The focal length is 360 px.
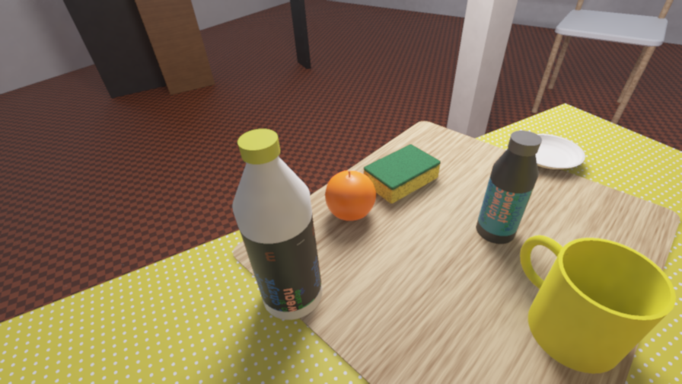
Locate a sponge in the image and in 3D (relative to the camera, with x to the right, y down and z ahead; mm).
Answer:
(402, 172), at (87, -28, 506)

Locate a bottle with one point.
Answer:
(277,228)

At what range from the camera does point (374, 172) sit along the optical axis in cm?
50.9

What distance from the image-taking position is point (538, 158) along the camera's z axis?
56.2cm

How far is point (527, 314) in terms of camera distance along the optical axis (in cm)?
36.5

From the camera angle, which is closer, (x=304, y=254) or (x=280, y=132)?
(x=304, y=254)

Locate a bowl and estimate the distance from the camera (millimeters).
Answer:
[559,153], 570 millimeters

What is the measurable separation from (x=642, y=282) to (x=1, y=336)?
0.630m

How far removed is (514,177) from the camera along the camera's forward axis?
0.377 m

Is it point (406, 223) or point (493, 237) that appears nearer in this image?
point (493, 237)

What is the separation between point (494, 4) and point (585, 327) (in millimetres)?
1382

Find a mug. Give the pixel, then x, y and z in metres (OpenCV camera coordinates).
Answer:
[607,283], at (0.255, 0.088, 0.340)

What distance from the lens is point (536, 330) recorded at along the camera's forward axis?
34.1cm

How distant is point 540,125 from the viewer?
651 millimetres

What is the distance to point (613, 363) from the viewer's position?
0.308 meters

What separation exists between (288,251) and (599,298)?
0.311 meters

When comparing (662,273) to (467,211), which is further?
(467,211)

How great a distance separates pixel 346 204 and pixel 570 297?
0.246 metres

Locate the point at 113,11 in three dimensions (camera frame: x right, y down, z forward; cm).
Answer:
(-142.2, -112.6, 222.2)

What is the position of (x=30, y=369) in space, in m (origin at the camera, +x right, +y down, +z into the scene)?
(-0.304, 0.174, 0.347)

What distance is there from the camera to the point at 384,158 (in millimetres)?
536
